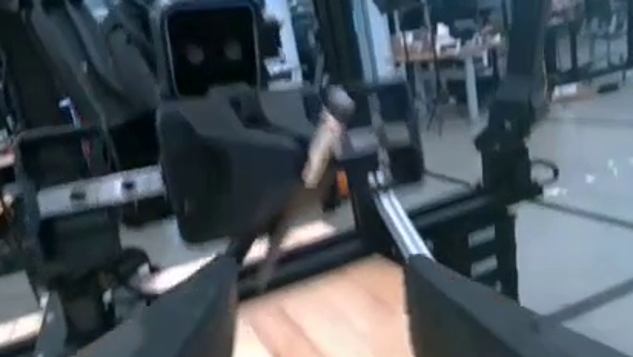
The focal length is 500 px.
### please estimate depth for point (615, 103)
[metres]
4.66 m

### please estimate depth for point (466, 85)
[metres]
4.66 m

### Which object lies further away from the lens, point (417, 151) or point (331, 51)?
point (331, 51)

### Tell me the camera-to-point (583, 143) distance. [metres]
3.89 m

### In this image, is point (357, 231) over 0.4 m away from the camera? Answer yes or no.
yes

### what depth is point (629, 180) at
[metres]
3.02 m

